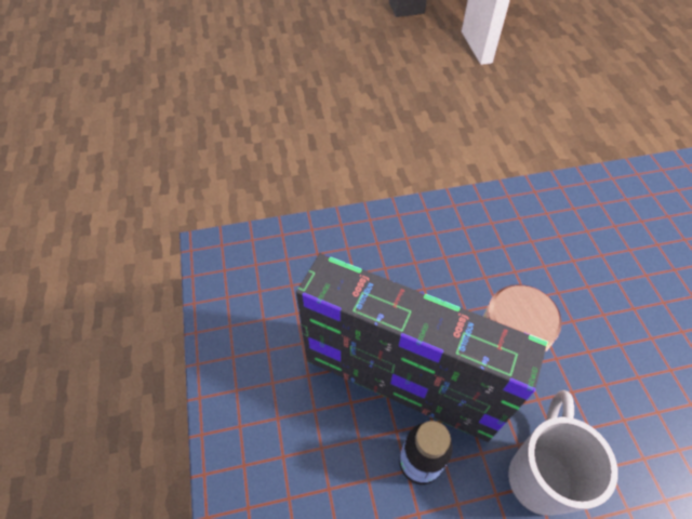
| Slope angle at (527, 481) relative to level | 87 deg |
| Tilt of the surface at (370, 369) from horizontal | 90 deg |
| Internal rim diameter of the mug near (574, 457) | 0.069 m |
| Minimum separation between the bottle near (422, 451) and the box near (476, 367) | 0.028 m |
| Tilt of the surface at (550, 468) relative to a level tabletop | 0 deg |
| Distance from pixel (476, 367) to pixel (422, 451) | 0.097 m |
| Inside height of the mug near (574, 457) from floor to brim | 0.087 m |
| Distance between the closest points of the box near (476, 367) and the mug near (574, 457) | 0.024 m |
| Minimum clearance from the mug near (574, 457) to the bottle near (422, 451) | 0.066 m |
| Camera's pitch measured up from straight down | 34 deg |
